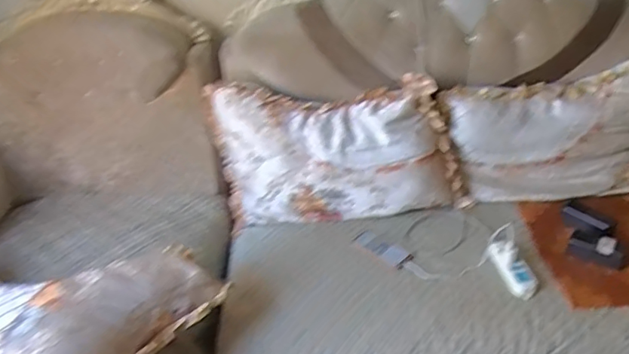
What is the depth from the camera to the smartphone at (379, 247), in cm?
144.3
